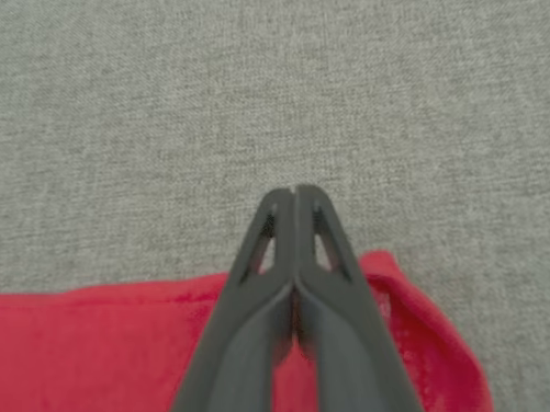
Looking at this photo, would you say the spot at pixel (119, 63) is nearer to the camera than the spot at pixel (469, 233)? No
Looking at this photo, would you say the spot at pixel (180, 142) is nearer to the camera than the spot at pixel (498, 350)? No
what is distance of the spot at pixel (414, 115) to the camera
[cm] Approx. 13.6 centimetres
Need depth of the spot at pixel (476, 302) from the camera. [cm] Approx. 11.8 centimetres
